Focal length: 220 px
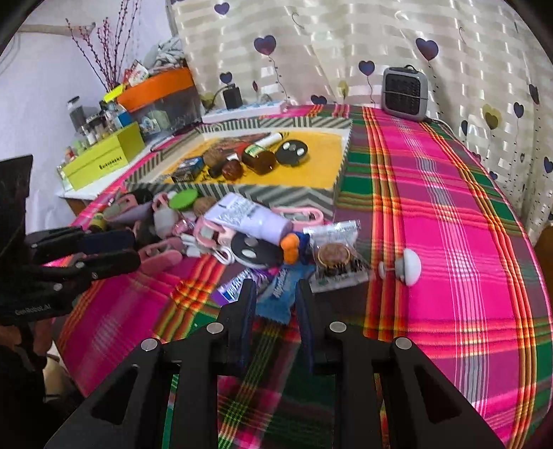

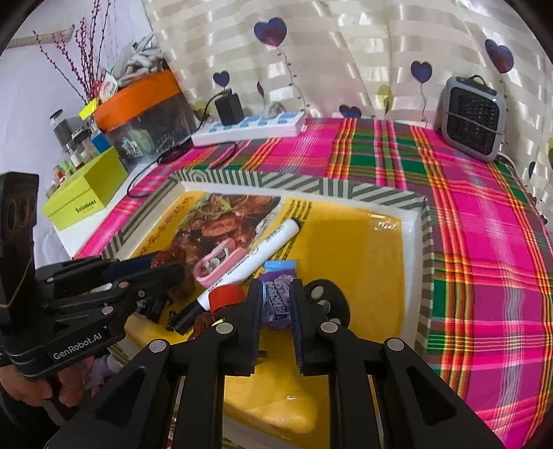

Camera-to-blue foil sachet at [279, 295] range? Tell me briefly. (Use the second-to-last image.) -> Roughly 0.136 metres from the viewpoint.
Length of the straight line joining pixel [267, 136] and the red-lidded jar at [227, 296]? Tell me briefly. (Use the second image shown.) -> 0.334 metres or so.
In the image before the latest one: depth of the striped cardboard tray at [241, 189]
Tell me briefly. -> 0.198 metres, roughly.
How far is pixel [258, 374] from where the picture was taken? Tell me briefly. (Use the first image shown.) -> It's 0.106 metres away.
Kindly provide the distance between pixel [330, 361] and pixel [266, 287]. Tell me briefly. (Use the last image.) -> 0.089 metres
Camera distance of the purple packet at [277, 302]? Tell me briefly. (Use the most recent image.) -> About 0.139 metres.
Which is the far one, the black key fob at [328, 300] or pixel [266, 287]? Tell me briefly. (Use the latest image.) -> I think pixel [266, 287].
